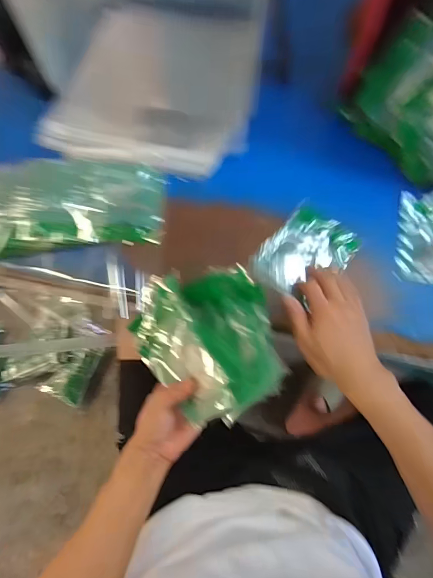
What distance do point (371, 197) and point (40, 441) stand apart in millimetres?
1182

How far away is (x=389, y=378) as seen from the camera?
37.2cm

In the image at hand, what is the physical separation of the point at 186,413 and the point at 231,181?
510 millimetres

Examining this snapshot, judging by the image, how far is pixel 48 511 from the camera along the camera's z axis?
3.462ft

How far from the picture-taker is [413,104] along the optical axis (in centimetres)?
52.4

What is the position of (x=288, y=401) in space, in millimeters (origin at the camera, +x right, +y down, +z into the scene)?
(223, 351, 1045)

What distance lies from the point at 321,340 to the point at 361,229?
0.308 meters

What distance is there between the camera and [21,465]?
1.076 m

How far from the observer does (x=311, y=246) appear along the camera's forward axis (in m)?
0.500

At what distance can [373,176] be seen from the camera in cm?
57.6

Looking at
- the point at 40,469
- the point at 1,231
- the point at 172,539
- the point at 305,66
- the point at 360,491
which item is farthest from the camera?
the point at 40,469

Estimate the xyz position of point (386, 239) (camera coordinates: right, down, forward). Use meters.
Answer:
(0.290, -0.084, 0.569)

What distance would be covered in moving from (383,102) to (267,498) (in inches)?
24.86

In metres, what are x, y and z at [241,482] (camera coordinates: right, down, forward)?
(0.037, 0.281, 0.486)

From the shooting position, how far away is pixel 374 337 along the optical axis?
0.448 meters

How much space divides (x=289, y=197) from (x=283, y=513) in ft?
1.807

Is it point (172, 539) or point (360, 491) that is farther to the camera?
point (360, 491)

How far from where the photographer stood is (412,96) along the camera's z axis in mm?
525

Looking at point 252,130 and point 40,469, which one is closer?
point 252,130

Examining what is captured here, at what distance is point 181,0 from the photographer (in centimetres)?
67.8

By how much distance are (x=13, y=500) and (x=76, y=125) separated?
112.8 cm

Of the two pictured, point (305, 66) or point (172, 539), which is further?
point (305, 66)

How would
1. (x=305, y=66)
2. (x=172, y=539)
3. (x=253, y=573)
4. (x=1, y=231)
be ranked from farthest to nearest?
1. (x=305, y=66)
2. (x=1, y=231)
3. (x=172, y=539)
4. (x=253, y=573)
